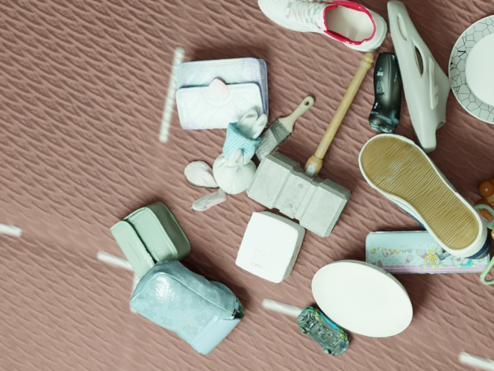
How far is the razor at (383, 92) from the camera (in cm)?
118.2
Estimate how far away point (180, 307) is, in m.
1.173
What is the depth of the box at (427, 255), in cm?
119.8
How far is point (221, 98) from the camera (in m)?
1.198
